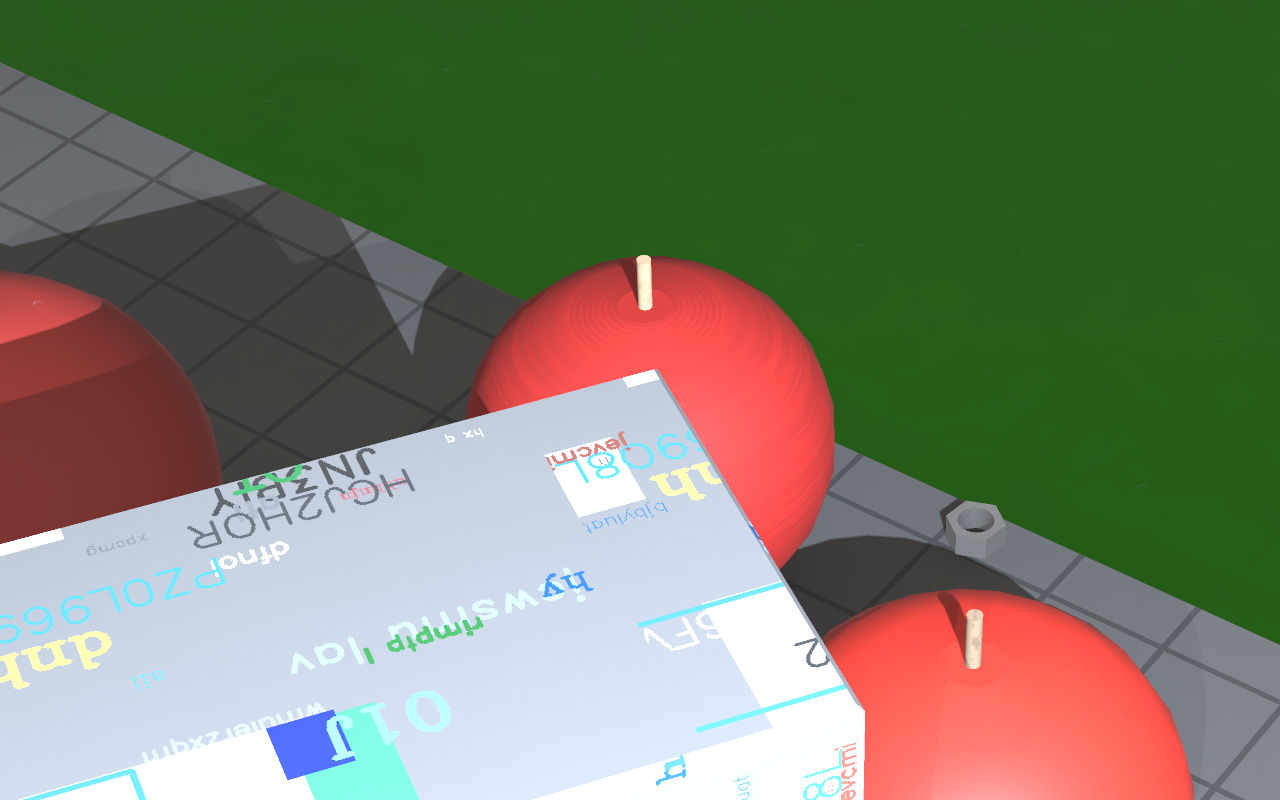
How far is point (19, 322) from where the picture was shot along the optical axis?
23.41 inches

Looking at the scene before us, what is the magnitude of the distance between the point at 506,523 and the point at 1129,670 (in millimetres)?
163

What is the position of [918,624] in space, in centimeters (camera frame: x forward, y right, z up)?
(54.9, 4.3, -3.5)

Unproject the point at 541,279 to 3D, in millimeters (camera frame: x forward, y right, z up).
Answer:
(2183, -60, 74)

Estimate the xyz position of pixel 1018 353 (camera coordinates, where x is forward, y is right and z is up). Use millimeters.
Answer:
(2116, 225, 28)

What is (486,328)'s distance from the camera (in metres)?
0.71

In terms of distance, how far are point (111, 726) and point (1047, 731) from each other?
0.18 m

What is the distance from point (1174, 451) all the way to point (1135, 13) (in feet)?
1.45

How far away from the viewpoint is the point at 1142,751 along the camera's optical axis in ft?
1.77

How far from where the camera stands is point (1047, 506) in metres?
2.01

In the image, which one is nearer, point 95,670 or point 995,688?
point 95,670

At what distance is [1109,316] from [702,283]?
1543 mm

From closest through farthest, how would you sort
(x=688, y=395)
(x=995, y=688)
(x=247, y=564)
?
(x=247, y=564)
(x=995, y=688)
(x=688, y=395)

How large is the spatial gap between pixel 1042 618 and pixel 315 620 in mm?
176

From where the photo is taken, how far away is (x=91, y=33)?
2.40 meters

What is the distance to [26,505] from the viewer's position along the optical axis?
0.58m

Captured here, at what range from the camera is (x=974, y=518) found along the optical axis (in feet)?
2.16

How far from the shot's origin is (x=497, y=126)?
2.31m

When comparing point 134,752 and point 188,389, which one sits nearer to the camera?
point 134,752

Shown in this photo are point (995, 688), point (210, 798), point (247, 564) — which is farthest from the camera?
point (995, 688)

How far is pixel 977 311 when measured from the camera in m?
2.15

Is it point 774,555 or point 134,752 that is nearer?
point 134,752

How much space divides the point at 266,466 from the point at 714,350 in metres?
0.11
